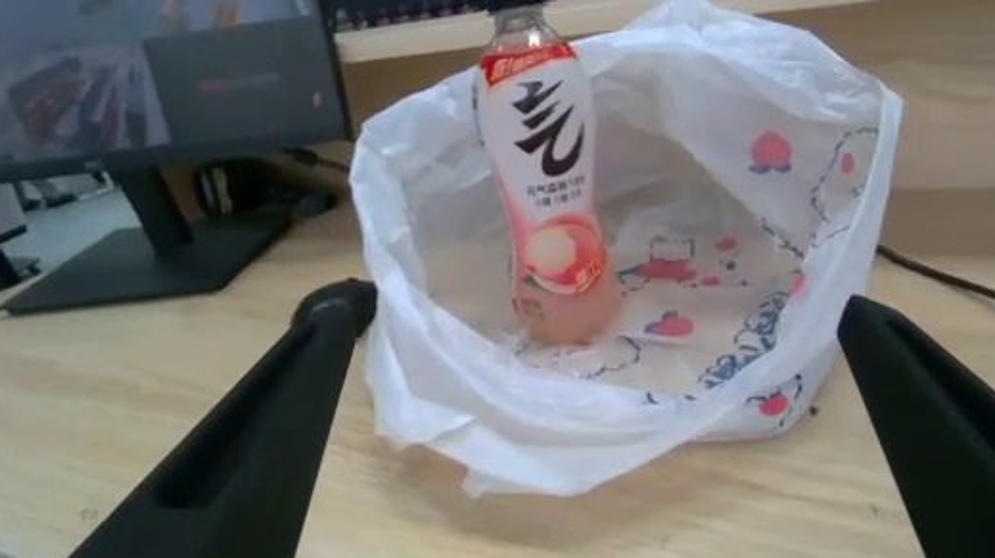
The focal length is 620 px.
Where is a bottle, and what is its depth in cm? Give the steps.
Pixel: (543, 183)
Endpoints: (498, 181), (593, 168)
Span in the image = √((593 − 498)² + (181 − 168)²) = 96 px
True span ≈ 5.3 cm
Distance = focal length × true span / span in the image = 620 × 5.3 / 96 = 34.2 cm
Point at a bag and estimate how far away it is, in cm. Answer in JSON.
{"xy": [712, 401], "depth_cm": 27.9}
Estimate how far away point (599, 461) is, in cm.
26.0
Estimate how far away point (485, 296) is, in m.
0.450
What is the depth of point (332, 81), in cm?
52.6
